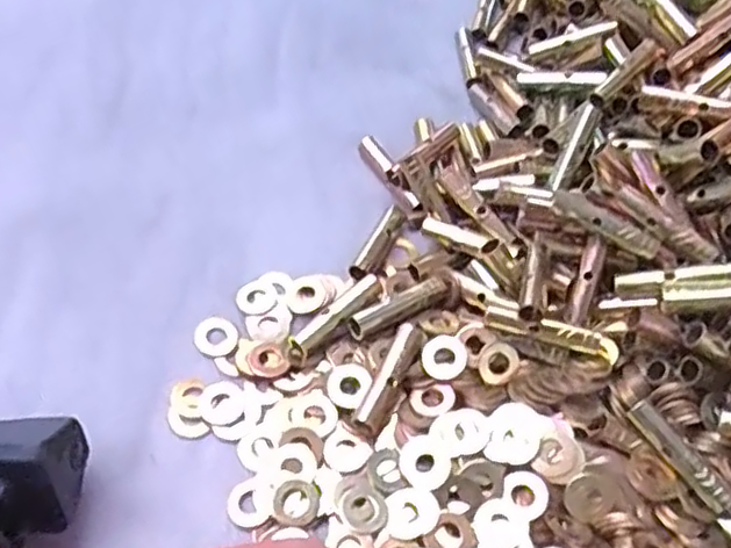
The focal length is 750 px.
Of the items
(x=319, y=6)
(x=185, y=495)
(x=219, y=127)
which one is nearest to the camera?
(x=185, y=495)

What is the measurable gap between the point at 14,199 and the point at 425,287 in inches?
6.54

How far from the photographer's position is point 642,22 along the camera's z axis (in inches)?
14.37

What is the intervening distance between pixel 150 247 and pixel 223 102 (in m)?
0.087

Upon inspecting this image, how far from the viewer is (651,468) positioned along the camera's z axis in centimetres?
26.2

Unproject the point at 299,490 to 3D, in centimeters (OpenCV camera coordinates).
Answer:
(-2.3, 7.5, 26.2)

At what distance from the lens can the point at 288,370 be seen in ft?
0.946

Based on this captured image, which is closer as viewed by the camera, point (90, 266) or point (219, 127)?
point (90, 266)

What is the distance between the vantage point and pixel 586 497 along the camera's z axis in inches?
10.15

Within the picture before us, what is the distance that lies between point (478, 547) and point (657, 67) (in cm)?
23.5

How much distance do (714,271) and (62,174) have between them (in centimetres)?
25.7

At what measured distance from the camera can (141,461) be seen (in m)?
0.261

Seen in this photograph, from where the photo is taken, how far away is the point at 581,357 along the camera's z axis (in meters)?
0.285

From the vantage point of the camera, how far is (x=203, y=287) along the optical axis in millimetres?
304

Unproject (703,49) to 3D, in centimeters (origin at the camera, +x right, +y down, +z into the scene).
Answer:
(15.7, -10.5, 35.1)

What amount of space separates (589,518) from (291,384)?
0.116m

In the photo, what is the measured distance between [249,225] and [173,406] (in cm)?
8.6

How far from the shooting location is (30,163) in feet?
0.995

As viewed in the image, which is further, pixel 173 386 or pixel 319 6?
pixel 319 6

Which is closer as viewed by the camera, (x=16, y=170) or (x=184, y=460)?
(x=184, y=460)

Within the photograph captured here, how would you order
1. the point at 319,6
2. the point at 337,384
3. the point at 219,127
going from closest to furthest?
1. the point at 337,384
2. the point at 219,127
3. the point at 319,6

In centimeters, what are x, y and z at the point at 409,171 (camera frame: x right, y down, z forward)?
(1.9, -4.5, 32.9)

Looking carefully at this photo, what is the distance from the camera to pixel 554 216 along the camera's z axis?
0.310 metres
